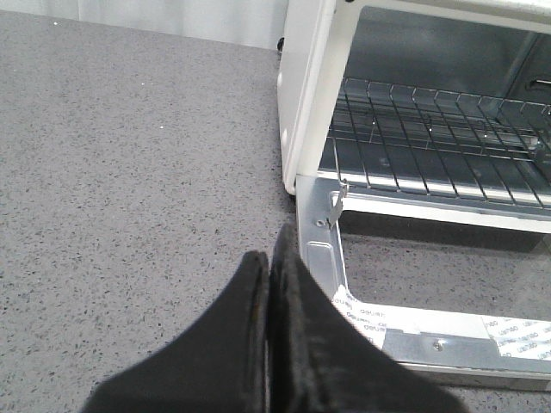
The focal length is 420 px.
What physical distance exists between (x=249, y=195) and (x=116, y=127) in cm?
16.8

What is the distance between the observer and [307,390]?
61 millimetres

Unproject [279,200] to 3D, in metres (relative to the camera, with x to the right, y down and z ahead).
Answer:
(0.003, 0.012, 0.394)

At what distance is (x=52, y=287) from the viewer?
0.288 m

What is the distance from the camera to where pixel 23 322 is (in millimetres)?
267

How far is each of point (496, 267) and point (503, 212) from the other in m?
0.048

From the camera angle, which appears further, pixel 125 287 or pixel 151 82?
pixel 151 82

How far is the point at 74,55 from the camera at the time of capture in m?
0.560

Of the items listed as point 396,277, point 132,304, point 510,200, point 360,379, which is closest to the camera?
point 360,379

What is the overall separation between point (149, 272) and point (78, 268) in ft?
0.161

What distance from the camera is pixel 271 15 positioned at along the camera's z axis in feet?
2.153

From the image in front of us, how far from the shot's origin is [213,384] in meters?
0.058

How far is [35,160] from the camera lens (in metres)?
0.387

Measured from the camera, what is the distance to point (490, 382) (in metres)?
0.272

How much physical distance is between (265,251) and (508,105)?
378 mm

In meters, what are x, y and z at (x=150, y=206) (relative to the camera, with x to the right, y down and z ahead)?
(-0.108, 0.017, 0.362)

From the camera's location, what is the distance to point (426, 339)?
10.24 inches

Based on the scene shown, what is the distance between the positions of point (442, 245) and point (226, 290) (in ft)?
1.064

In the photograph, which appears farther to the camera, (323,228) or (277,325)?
(323,228)

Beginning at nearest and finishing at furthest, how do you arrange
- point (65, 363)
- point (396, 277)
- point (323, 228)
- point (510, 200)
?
point (65, 363), point (323, 228), point (396, 277), point (510, 200)

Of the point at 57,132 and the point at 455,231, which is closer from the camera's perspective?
the point at 455,231

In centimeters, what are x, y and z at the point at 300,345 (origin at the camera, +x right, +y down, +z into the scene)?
(0.4, 2.7, 7.3)

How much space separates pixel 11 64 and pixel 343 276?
1.586 feet
